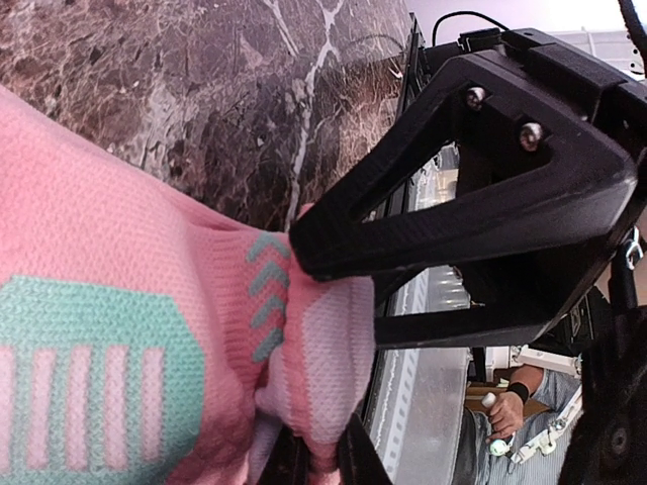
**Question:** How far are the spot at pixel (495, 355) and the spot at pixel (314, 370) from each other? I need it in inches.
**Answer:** 37.6in

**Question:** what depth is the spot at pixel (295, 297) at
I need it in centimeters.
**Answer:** 8.4cm

